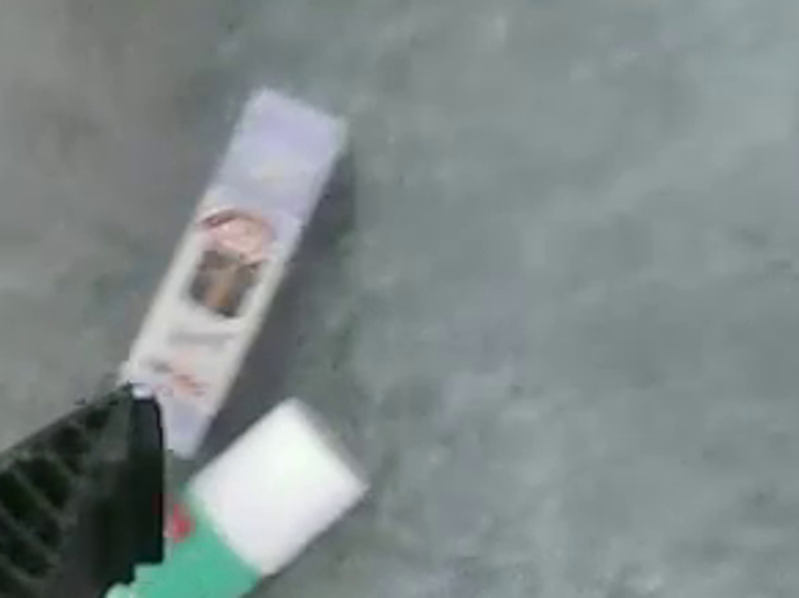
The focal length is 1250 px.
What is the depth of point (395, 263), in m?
0.209
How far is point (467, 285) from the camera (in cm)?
20.7
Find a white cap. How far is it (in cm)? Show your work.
Pixel: (282, 480)
Opposite edges: (221, 537), (334, 441)
Span in pixels = √((334 - 221)² + (537 - 441)²) = 148 px
True span ≈ 2.4 cm
Depth = focal length × true span / span in pixels = 1250 × 2.4 / 148 = 20.3 cm
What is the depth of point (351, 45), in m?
0.210
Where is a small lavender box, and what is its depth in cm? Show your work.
Pixel: (252, 216)
Opposite edges: (176, 249), (273, 295)
Span in pixels = √((273 - 176)² + (295 - 249)²) = 107 px
True span ≈ 1.7 cm
Depth = focal length × true span / span in pixels = 1250 × 1.7 / 107 = 19.9 cm
